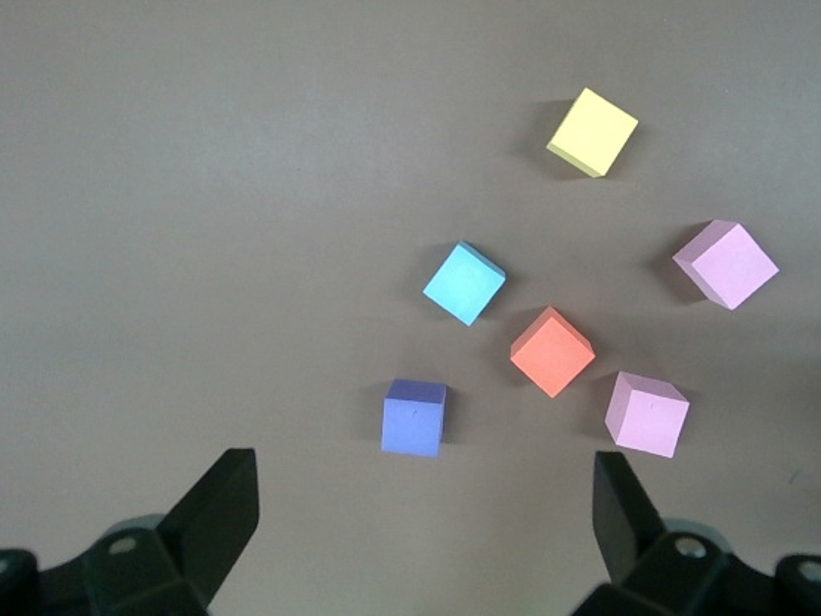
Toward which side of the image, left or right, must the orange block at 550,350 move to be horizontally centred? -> left
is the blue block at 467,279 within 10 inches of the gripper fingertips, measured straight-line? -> no
